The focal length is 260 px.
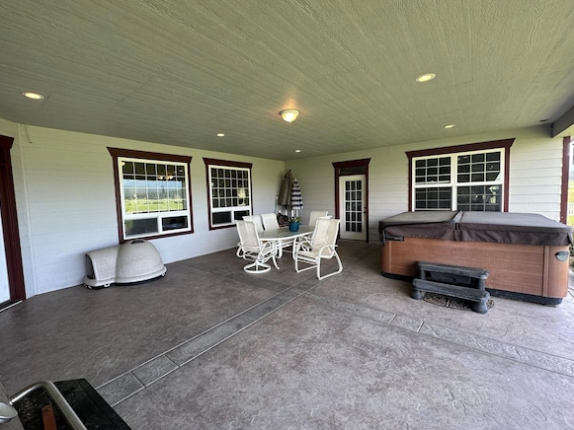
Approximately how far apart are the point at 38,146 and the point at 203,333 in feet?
13.3

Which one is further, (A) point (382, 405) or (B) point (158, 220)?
(B) point (158, 220)

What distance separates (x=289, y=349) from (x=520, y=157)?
5990mm

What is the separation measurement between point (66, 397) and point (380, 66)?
324 centimetres

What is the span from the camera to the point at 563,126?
4.39 metres

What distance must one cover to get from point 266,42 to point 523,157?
588cm

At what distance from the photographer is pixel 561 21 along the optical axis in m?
1.96

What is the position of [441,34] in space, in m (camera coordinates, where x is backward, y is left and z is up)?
(-2.07, -1.20, 1.42)

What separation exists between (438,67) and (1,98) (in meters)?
4.75

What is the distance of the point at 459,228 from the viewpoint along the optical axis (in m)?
3.79

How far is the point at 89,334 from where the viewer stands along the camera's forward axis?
285 cm

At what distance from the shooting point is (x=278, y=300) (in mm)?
3648

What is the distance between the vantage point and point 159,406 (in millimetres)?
1872

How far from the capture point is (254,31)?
194 cm

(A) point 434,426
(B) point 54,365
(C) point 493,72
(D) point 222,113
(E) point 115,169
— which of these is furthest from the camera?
(E) point 115,169

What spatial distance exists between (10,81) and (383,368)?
441 cm

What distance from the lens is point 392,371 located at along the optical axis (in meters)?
2.21

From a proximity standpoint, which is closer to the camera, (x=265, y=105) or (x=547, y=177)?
(x=265, y=105)

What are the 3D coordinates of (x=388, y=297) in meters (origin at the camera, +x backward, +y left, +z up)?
(-3.69, -1.40, -1.14)

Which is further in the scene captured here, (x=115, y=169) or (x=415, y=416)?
(x=115, y=169)

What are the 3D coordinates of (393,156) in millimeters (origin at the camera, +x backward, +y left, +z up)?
(-6740, -2708, 1501)

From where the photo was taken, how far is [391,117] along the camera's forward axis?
432 centimetres

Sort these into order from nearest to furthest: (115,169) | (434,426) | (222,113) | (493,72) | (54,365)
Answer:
(434,426), (54,365), (493,72), (222,113), (115,169)
